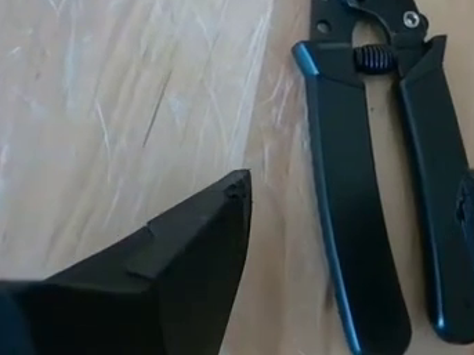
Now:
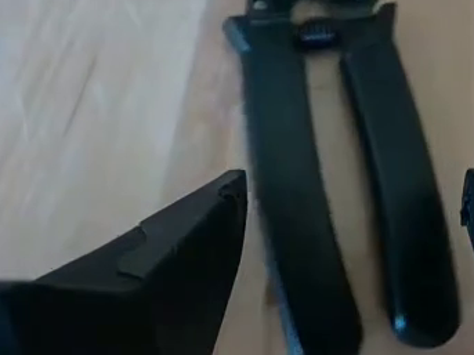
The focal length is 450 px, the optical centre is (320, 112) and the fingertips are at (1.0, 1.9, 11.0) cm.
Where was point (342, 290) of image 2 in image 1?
[393, 292]
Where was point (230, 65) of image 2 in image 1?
[294, 83]
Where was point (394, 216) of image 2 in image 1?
[435, 225]
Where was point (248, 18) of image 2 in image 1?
[314, 41]
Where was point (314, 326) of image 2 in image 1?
[372, 327]
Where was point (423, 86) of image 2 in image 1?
[464, 112]
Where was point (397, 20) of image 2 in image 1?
[446, 50]
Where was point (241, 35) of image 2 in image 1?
[310, 58]
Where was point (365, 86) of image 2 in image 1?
[419, 112]
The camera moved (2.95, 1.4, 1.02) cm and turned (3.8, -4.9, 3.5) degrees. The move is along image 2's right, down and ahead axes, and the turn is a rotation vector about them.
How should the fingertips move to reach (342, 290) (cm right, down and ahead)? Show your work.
In image 1: (393, 292)
Lens distortion: small
With the camera's turn undone = (393, 292) rotated by (-3.8, 4.9, -3.5) degrees = (448, 325)
Shift in x = 448 − 342 = 106 px
Pixels from centre = 448 − 320 = 128 px
Depth = (focal length × move right − pixels from centre × move ahead) ÷ shift = (450 × 2.95 − 128 × 1.02) ÷ 106 = (1327.5 − 130.56) ÷ 106 = 1196.94 ÷ 106 = 11.3 cm
Right of the camera = (x − centre x) × depth ÷ focal length = (342 − 320) × 11.3 ÷ 450 = 0.6 cm
Down from the camera = (y − centre y) × depth ÷ focal length = (290 − 112) × 11.3 ÷ 450 = 4.5 cm
Offset = (right, down, depth) − fingertips = (0.6, 4.5, 11.3) − (1.0, 1.9, 11.0) = (-0.4, 2.6, 0.3) cm
Between the fingers? no
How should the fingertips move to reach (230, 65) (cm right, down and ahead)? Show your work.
In image 1: (294, 83)
Lens distortion: small
With the camera's turn undone = (294, 83) rotated by (-3.8, 4.9, -3.5) degrees = (332, 113)
Shift in x = 332 − 230 = 102 px
Pixels from centre = 332 − 320 = 12 px
Depth = (focal length × move right − pixels from centre × move ahead) ÷ shift = (450 × 2.95 − 12 × 1.02) ÷ 102 = (1327.5 − 12.24) ÷ 102 = 1315.26 ÷ 102 = 12.9 cm
Right of the camera = (x − centre x) × depth ÷ focal length = (230 − 320) × 12.9 ÷ 450 = -2.6 cm
Down from the camera = (y − centre y) × depth ÷ focal length = (65 − 112) × 12.9 ÷ 450 = -1.3 cm
Offset = (right, down, depth) − fingertips = (-2.6, -1.3, 12.9) − (1.0, 1.9, 11.0) = (-3.6, -3.2, 1.9) cm
Between the fingers? no
